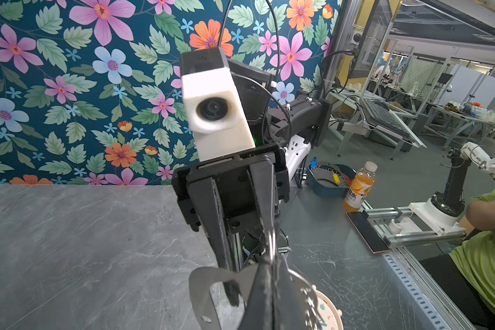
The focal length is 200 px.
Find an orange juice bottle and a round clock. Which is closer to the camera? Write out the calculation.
Orange juice bottle: at (363, 181), depth ≈ 74.8 cm
Round clock: at (330, 314), depth ≈ 44.8 cm
Depths: 44.8 < 74.8
Answer: round clock
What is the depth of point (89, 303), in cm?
39.1
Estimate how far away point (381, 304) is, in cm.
52.5
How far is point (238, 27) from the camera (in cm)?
58.0
